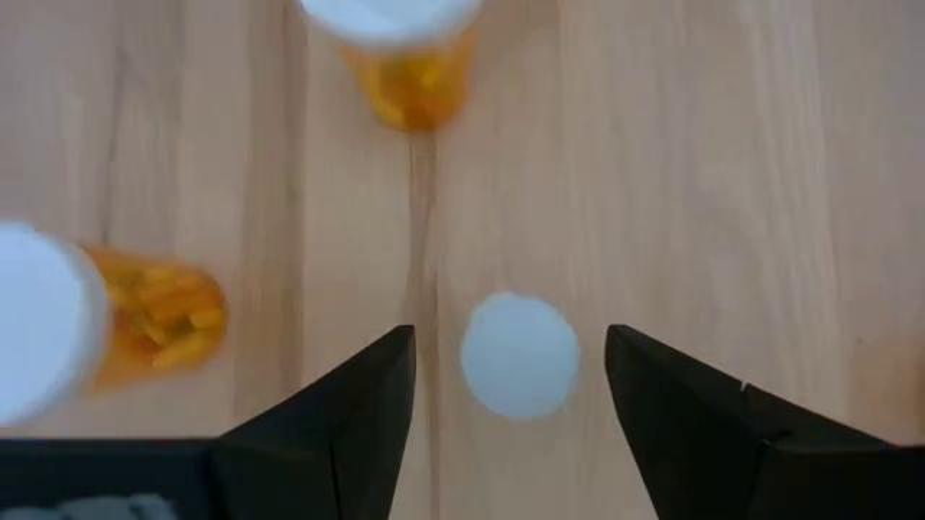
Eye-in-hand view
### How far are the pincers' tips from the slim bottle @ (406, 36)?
approx 0.074 metres

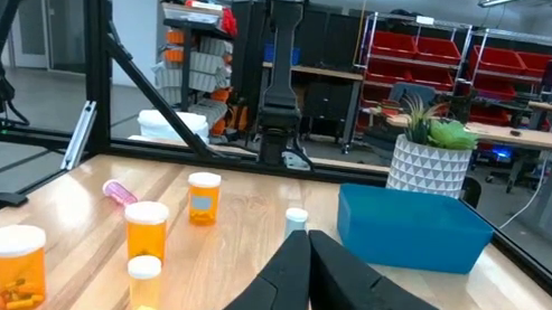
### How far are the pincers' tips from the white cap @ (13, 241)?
approx 0.298 metres

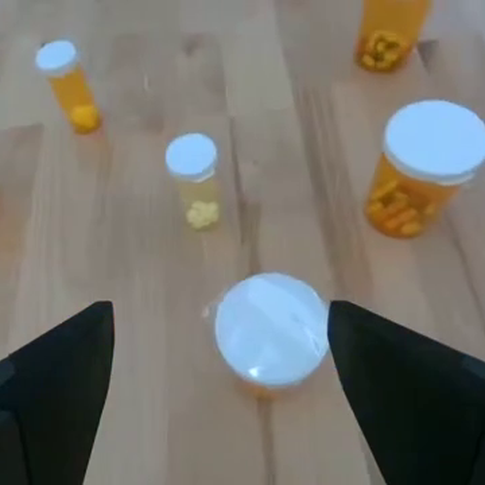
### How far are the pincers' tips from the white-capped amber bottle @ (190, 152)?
approx 0.130 metres

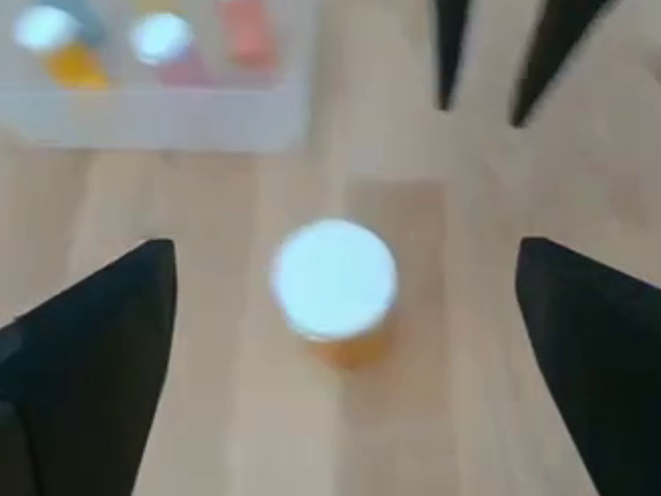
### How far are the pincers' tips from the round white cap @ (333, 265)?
approx 0.132 metres

